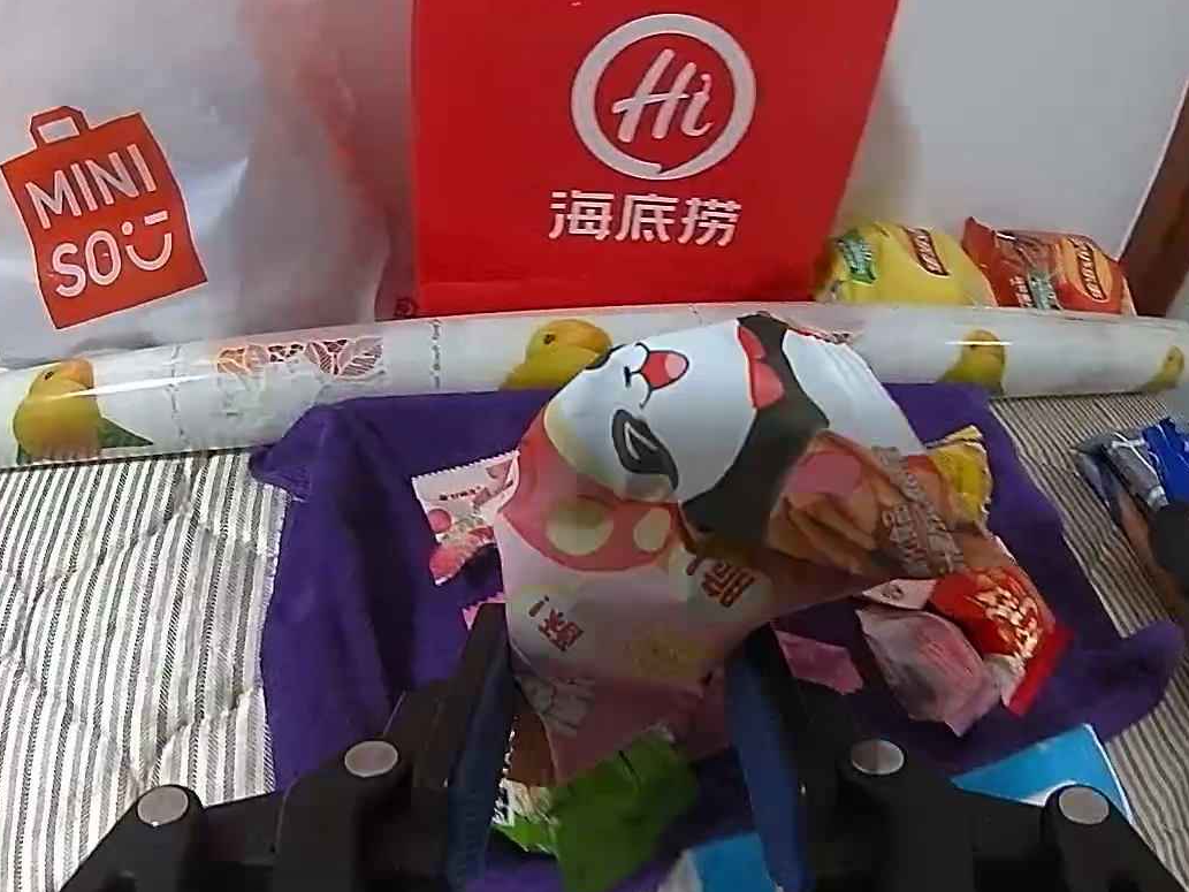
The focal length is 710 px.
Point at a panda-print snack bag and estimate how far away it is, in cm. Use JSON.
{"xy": [718, 479], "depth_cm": 8.8}
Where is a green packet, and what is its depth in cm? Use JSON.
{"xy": [603, 822], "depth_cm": 16.4}
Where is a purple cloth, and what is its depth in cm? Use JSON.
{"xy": [359, 624], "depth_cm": 22.8}
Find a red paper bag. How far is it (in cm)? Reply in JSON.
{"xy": [647, 37], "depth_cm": 27.0}
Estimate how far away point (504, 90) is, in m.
0.277
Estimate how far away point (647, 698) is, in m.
0.107
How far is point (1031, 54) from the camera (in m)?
0.425
